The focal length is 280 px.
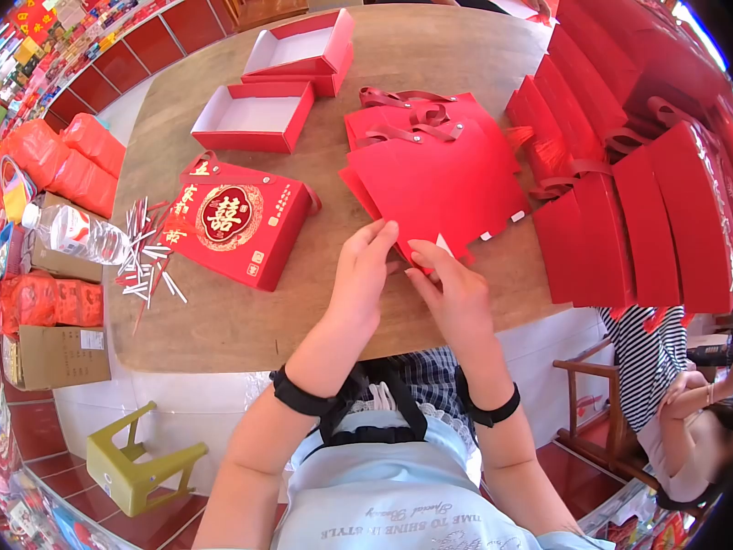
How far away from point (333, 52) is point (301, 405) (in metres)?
0.47

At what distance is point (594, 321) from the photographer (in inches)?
42.10

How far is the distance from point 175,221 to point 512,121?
1.813ft

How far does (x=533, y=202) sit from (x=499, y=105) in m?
0.20

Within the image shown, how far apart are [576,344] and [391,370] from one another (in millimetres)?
1168

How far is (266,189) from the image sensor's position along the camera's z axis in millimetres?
309

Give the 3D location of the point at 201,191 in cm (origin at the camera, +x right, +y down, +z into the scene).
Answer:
(-21.7, -11.2, 31.5)

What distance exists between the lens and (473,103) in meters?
0.39

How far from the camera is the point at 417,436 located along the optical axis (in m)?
0.34

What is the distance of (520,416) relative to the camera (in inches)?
10.86

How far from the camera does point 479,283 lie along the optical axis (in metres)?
0.24

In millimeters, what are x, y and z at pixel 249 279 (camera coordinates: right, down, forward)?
(-129, 5, 293)

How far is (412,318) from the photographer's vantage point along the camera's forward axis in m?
0.34

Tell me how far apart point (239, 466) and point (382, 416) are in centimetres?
21.0

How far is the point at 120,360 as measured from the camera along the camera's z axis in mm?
330

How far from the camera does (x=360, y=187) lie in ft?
1.04

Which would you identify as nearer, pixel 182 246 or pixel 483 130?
pixel 182 246

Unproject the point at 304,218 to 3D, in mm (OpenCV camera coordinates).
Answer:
(-80, -74, 357)

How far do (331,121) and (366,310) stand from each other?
0.32 metres
